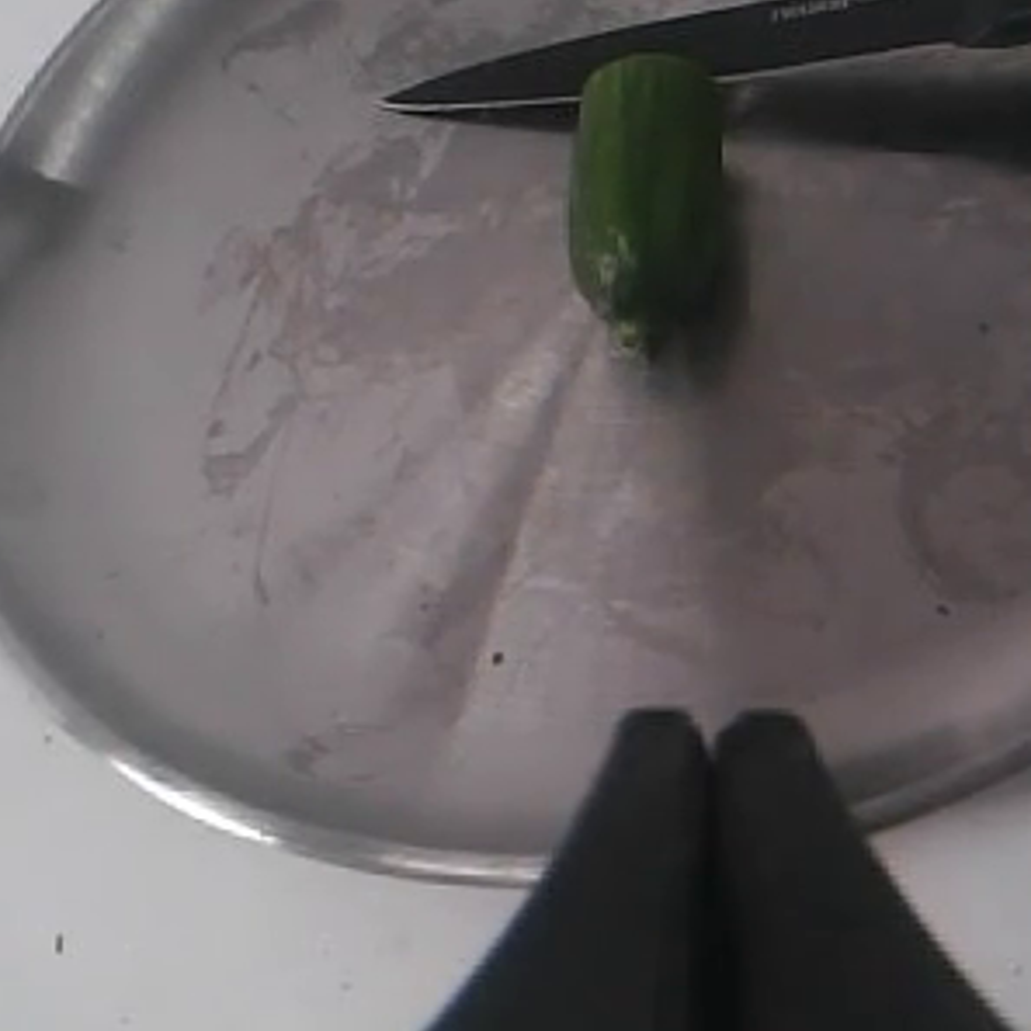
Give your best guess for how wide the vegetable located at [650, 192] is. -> The vegetable located at [650, 192]: about 1.0 inches.
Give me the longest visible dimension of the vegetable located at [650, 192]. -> 2.0 inches.
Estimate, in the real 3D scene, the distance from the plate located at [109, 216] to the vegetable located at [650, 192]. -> Close to 4.4 inches.
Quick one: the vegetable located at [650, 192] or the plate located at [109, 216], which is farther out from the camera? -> The plate sits farther back.
